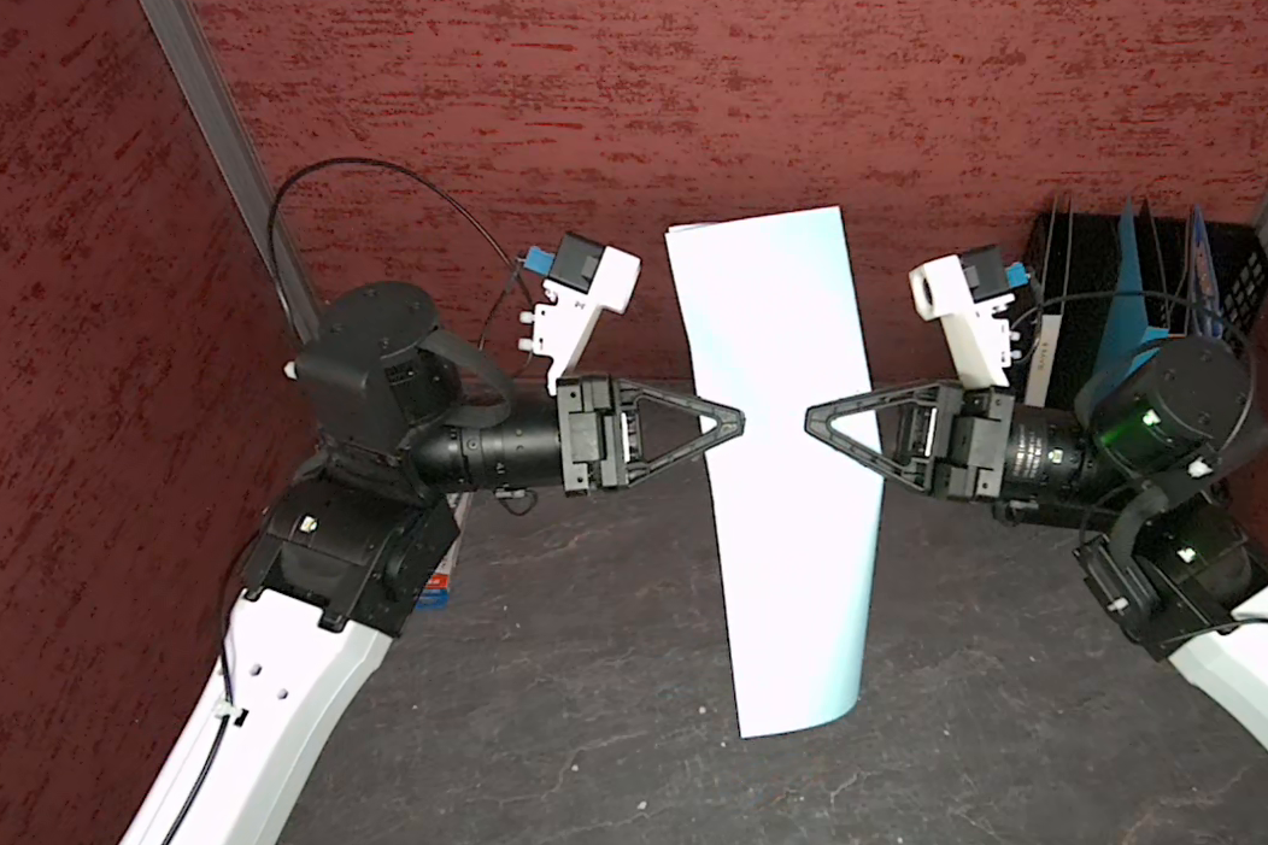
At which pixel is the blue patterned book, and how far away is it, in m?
(1204, 289), 0.911 m
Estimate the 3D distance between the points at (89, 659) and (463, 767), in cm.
34.7
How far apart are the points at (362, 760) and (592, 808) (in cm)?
24.5
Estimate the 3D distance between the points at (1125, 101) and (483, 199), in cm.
72.6
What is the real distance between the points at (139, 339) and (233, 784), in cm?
61.5
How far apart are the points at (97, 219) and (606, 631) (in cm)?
62.9
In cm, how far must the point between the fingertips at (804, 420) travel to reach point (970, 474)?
9.9
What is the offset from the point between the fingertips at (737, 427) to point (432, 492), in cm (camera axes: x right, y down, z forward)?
-16.3, 3.7, -5.4
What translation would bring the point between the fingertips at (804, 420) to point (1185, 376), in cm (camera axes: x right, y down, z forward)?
18.6, -1.8, -6.7
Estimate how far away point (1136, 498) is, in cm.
47.2
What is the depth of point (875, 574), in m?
0.527
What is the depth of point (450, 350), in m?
0.424
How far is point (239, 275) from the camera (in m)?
1.017
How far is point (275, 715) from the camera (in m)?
0.407
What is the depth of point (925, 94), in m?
0.934
